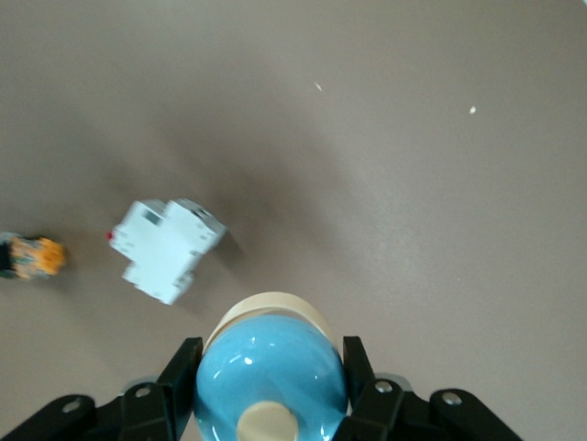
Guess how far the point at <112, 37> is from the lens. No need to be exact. I'd say 30 cm.
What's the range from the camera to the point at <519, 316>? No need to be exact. The depth is 31 cm.
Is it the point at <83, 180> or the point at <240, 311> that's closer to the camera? That's the point at <240, 311>.
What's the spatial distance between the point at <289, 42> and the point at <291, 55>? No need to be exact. It comes to 1 cm.
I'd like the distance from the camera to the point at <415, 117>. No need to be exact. It's 29 cm away.
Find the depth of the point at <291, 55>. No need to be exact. Roughly 29 cm from the viewpoint.
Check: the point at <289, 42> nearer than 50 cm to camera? Yep.
